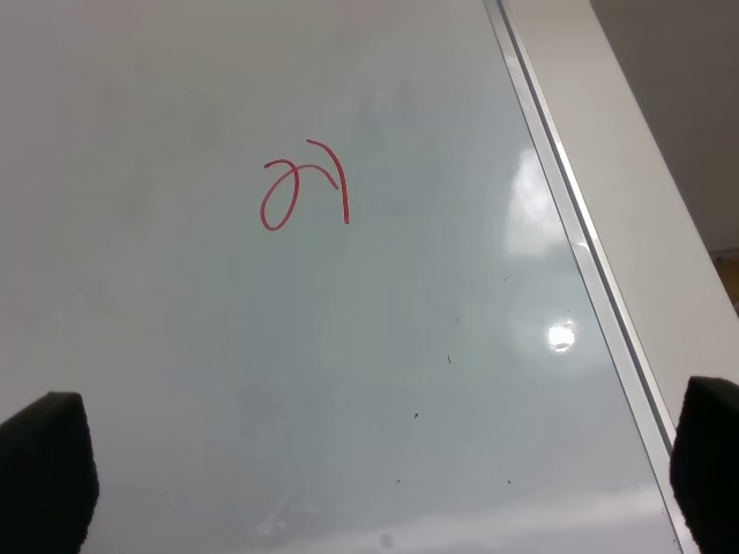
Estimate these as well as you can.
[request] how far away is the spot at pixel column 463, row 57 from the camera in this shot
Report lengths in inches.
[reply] 20.5 inches
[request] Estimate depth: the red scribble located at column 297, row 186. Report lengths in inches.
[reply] 18.0 inches
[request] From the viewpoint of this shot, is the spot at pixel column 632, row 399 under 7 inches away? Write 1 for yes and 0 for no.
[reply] 0
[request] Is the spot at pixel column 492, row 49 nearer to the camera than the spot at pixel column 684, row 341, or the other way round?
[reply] The spot at pixel column 684, row 341
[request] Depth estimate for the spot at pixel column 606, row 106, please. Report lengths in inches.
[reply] 19.2 inches
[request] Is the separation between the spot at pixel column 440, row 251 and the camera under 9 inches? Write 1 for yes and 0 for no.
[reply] 0
